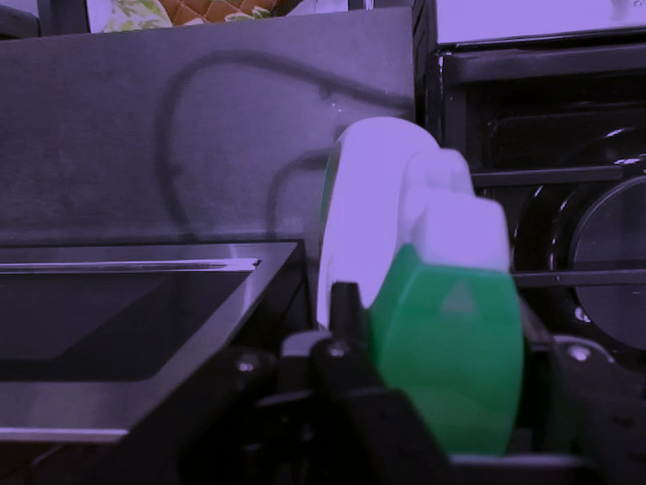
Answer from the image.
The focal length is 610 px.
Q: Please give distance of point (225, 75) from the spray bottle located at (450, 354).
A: ~368mm
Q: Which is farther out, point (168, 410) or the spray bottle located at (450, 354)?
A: The farther one is the spray bottle located at (450, 354).
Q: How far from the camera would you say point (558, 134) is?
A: Point (558, 134) sits about 405mm away.
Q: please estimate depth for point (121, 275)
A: Looks like 393mm.
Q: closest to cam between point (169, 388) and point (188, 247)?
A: I'd say point (169, 388).
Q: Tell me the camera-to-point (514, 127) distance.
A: It's 406mm away.
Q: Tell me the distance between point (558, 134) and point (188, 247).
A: About 268mm, straight-line.
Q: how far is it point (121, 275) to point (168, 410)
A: I get 308mm.
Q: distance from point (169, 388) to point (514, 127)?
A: Roughly 302mm.
